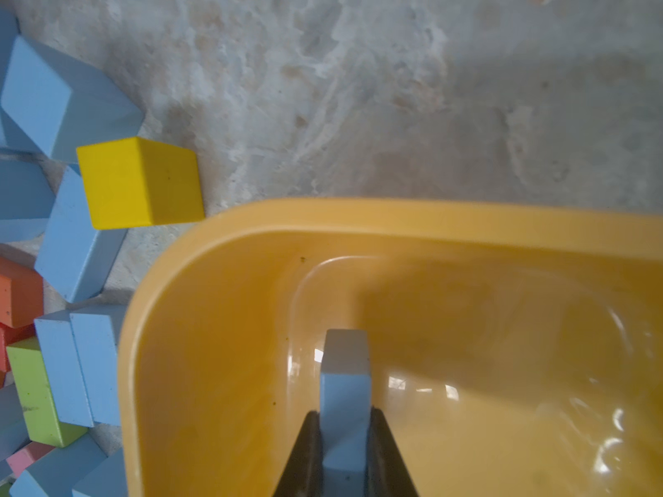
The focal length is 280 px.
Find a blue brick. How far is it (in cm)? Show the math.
Location: (54, 326)
Opposite edges: (50, 313), (75, 424)
Size in the image = √((75 − 50)² + (424 − 313)²) = 114 px
Real size ≈ 6.3 cm
Distance from the camera = focal length × real size ÷ size in the image = 280 × 6.3 ÷ 114 = 15.5 cm
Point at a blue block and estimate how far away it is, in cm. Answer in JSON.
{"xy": [78, 251], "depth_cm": 13.7}
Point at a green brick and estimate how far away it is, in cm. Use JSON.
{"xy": [51, 432], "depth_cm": 17.2}
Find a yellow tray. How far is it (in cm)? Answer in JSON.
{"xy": [559, 337], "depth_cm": 10.0}
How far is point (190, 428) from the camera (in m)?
0.092
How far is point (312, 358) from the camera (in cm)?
12.7
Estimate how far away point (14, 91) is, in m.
0.110
